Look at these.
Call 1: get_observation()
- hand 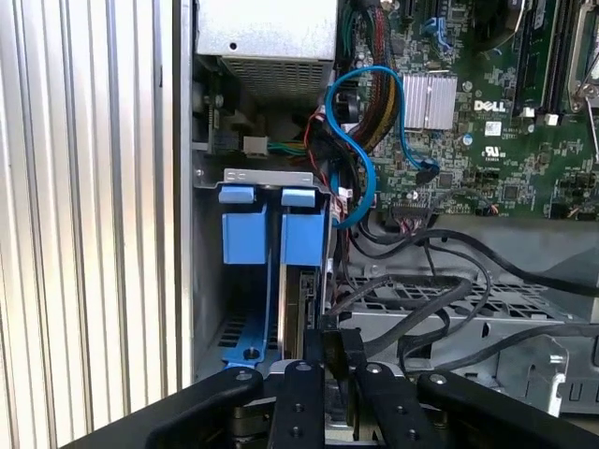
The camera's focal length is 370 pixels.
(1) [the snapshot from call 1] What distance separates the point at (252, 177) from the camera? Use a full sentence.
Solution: The depth of the point at (252, 177) is 0.183 metres.
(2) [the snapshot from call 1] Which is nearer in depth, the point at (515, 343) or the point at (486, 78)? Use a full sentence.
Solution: Of the point at (515, 343) and the point at (486, 78), the one in front from the camera's view is the point at (515, 343).
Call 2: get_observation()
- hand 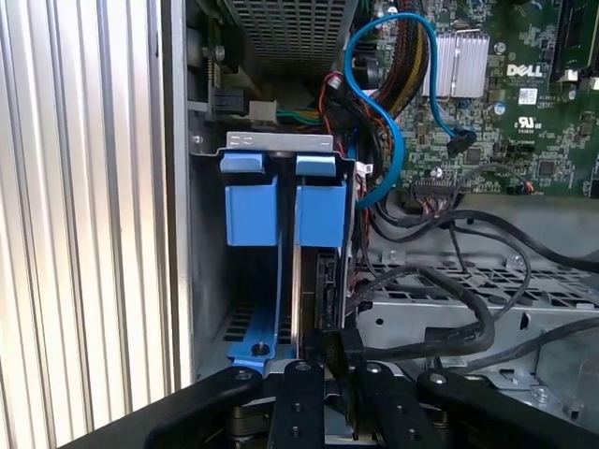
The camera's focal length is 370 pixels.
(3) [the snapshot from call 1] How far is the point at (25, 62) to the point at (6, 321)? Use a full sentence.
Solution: The 3D distance between the point at (25, 62) and the point at (6, 321) comes to 0.249 metres.
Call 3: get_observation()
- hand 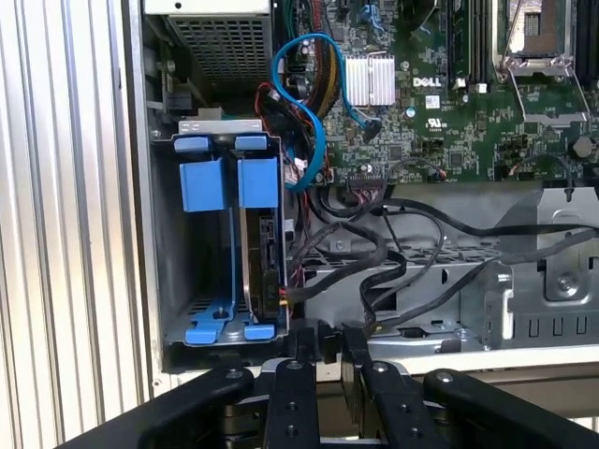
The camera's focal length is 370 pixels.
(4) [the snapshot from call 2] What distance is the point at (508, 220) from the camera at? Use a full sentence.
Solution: Along the camera's viewing axis, the point at (508, 220) is 0.305 metres out.
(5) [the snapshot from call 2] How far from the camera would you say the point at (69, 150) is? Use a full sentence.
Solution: Along the camera's viewing axis, the point at (69, 150) is 0.309 metres out.
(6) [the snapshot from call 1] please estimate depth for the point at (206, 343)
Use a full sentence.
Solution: Along the camera's viewing axis, the point at (206, 343) is 0.234 metres out.
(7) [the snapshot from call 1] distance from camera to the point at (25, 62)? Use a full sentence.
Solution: The point at (25, 62) is at a depth of 0.320 metres.
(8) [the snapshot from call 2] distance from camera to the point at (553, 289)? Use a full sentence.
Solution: The point at (553, 289) has a depth from the camera of 0.257 metres.
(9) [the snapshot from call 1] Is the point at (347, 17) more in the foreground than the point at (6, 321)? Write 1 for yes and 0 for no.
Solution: 1
